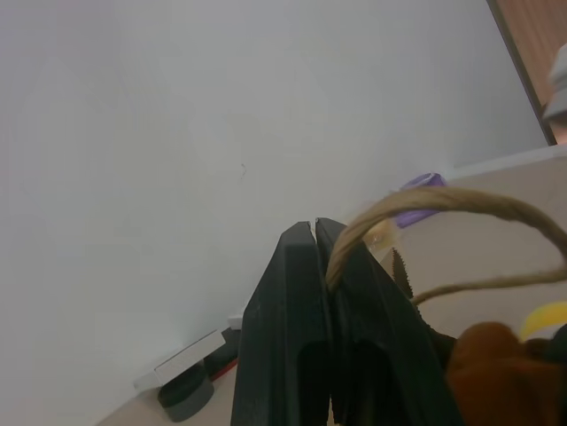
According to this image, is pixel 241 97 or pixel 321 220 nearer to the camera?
pixel 321 220

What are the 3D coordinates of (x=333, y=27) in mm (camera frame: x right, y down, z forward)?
(126, -467, 867)

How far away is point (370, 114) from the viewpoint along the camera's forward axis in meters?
0.884

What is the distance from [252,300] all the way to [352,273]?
0.065 ft

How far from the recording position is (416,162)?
929 mm

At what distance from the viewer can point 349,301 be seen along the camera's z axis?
0.061 m

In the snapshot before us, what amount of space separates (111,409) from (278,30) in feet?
2.828

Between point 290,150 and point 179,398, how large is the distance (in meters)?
0.542

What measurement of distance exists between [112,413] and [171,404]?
21.3 centimetres

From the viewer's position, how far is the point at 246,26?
2.619 feet

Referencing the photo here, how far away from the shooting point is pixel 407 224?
2.355 feet

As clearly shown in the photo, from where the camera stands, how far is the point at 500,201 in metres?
0.064

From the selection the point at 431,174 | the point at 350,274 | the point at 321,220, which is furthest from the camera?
the point at 431,174

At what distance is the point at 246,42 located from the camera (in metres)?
0.796

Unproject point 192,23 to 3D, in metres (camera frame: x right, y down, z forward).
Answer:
(-0.202, -0.425, 0.768)

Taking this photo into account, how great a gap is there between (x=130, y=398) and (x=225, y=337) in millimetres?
210

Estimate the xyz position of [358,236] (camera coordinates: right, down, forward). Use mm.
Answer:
(15, 4, 69)

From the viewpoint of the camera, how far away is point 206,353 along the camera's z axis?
1.700 ft

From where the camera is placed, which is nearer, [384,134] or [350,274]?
[350,274]

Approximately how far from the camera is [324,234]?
0.078 meters

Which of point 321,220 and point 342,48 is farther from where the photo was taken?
point 342,48

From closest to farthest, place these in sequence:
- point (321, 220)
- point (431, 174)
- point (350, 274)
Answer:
point (350, 274), point (321, 220), point (431, 174)

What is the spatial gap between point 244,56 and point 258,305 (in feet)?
2.700
